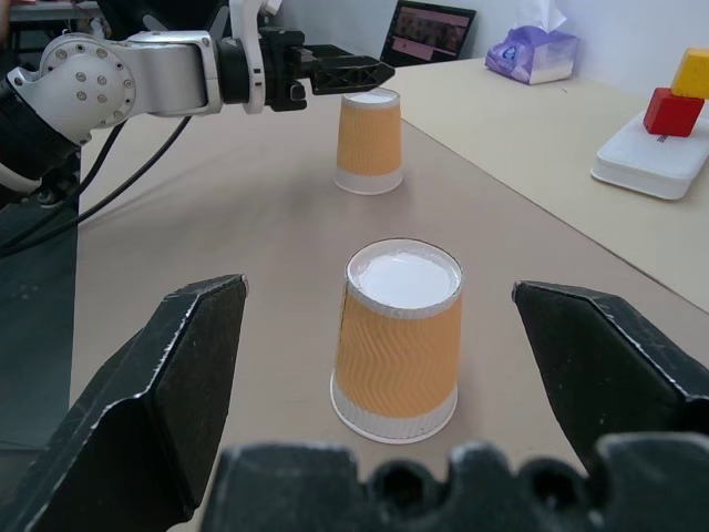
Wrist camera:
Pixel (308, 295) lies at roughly 0.306 m from the camera.
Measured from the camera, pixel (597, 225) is 0.383 m away.
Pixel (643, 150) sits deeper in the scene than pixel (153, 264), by 0.119 m.
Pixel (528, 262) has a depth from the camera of 0.340 m.
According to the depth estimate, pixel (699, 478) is 0.047 m from the camera.
